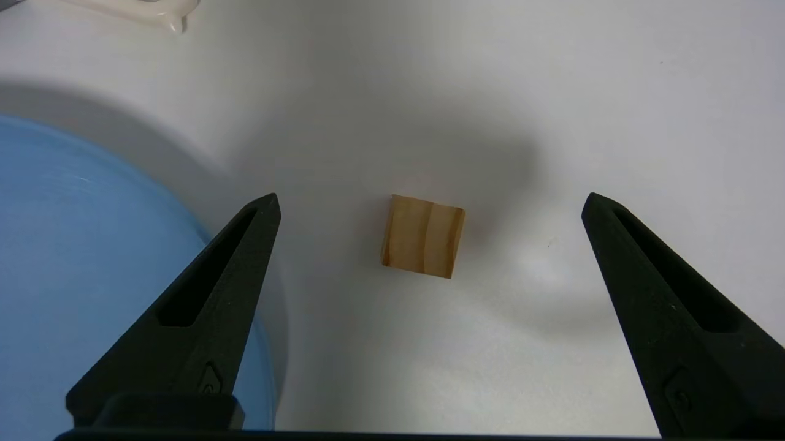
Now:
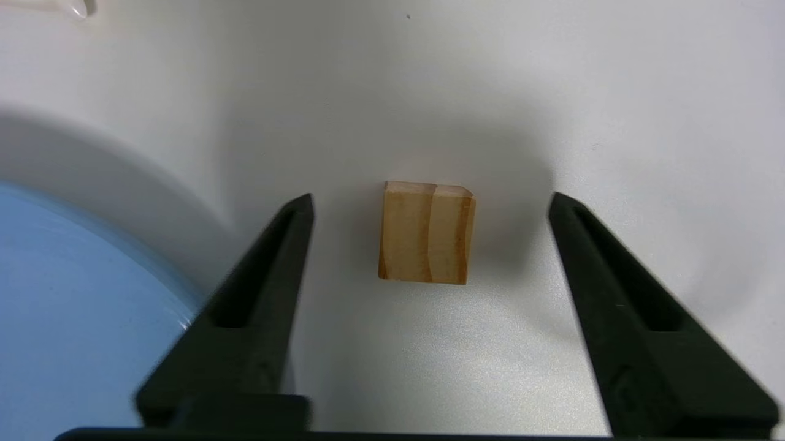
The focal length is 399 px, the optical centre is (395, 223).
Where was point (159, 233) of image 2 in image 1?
[196, 211]
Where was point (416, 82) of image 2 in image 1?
[428, 121]
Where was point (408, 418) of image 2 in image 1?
[383, 406]
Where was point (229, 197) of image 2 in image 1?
[263, 189]
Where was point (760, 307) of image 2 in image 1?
hidden
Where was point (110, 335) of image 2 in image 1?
[133, 294]
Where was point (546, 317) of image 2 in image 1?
[509, 326]
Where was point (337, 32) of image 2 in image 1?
[372, 74]
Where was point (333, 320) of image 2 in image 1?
[331, 306]
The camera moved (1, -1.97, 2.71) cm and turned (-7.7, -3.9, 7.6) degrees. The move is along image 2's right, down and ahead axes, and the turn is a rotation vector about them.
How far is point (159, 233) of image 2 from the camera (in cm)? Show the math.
In image 1: (196, 211)
Lens distortion: small
Corrected for the turn = (196, 211) rotated by (7.7, 3.9, -7.6) degrees = (224, 182)
Shift in x = 224 - 159 = 65 px
Pixels from centre = 224 - 395 = -171 px
Depth = (focal length * move right - pixels from centre * move ahead) / shift = (399 * 1 - (-171) * 2.71) / 65 = (399 - (-463.41)) / 65 = 862.41 / 65 = 13.3 cm
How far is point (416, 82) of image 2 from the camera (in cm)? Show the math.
In image 1: (428, 121)
Lens distortion: small
Corrected for the turn = (428, 121) rotated by (7.7, 3.9, -7.6) degrees = (439, 55)
Shift in y = 55 - 82 = -27 px
Pixels from centre = 55 - 223 = -168 px
Depth = (focal length * move down - pixels from centre * move ahead) / shift = (399 * (-1.97) - (-168) * 2.71) / (-27) = (-786.03 - (-455.28)) / (-27) = -330.75 / (-27) = 12.2 cm
